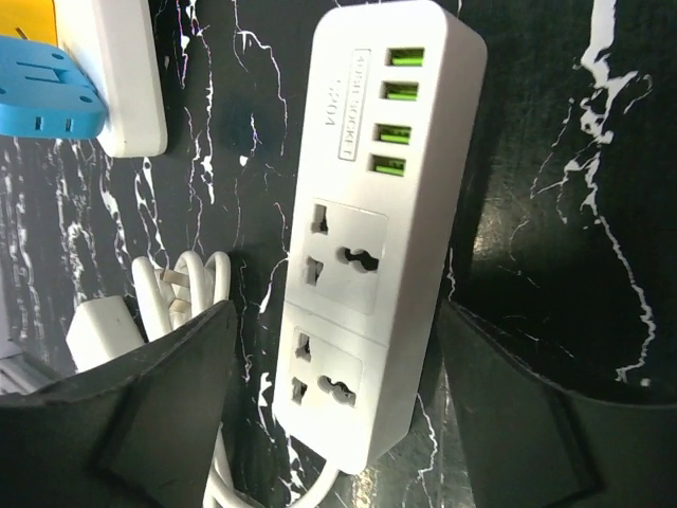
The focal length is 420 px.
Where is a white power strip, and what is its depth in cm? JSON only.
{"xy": [398, 66], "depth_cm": 12.1}
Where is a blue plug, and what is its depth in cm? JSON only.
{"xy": [48, 97], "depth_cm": 19.0}
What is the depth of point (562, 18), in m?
0.120
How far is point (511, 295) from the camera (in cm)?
13.9
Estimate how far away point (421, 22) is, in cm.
11.4
